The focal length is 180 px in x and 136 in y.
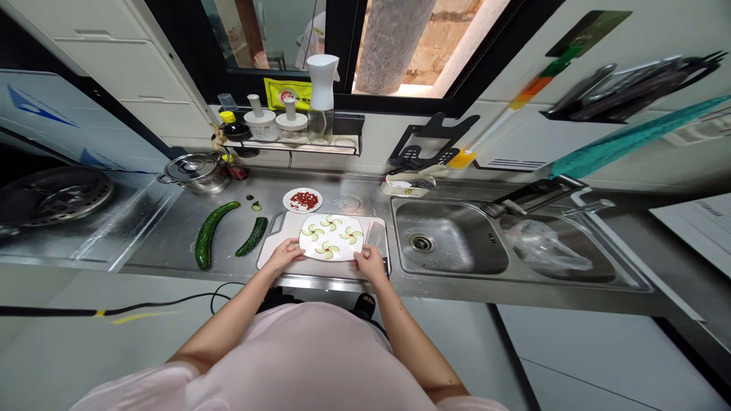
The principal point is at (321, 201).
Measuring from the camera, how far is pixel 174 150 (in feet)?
2.237

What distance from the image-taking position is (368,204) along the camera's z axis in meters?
0.697

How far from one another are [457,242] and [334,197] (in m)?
0.606

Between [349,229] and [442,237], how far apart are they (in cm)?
54.0

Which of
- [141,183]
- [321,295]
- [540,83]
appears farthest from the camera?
[321,295]

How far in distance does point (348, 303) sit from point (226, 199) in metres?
1.125

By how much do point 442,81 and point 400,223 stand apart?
70.6 cm

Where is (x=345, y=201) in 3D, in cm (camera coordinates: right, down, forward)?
(9.4, -0.2, 70.2)

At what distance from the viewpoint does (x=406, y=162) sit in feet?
1.885

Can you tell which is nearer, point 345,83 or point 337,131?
point 345,83

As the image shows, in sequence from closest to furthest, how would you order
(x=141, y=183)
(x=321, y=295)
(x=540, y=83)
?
1. (x=540, y=83)
2. (x=141, y=183)
3. (x=321, y=295)

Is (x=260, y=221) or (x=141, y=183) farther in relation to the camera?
(x=141, y=183)

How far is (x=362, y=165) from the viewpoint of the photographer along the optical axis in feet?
2.327

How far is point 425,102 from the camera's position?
0.491m

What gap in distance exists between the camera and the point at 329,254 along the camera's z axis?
1.645 feet

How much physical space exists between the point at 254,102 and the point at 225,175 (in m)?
0.415

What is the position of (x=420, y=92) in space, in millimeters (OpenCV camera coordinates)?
(323, -474, 592)

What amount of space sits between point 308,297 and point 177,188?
1.086 meters

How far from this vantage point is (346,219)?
22.69 inches

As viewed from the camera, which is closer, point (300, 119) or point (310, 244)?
point (300, 119)

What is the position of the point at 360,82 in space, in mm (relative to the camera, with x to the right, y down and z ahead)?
(121, -495, 564)

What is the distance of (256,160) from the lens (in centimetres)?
70.9

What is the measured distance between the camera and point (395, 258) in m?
0.570
